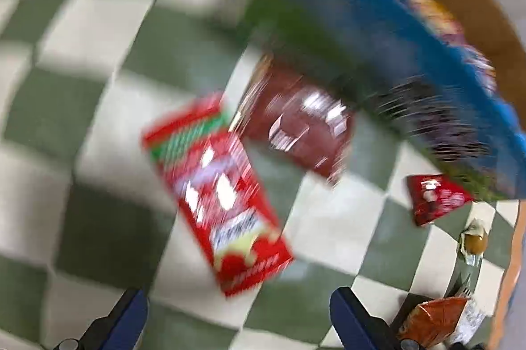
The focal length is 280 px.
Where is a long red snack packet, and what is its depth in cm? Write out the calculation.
Location: (218, 198)
Endpoints: (177, 112), (267, 278)
Size in pixels = √((267 - 177)² + (278 - 112)²) = 189 px
Actual size ≈ 12.7 cm
Depth = focal length · actual size / size in pixels = 280 · 12.7 / 189 = 18.8 cm
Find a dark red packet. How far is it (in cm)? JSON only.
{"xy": [298, 127], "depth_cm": 18.0}
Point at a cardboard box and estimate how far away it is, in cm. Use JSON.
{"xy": [405, 60], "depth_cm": 12.2}
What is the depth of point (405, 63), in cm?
12.4
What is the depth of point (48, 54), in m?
0.141
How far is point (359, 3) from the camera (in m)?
0.099
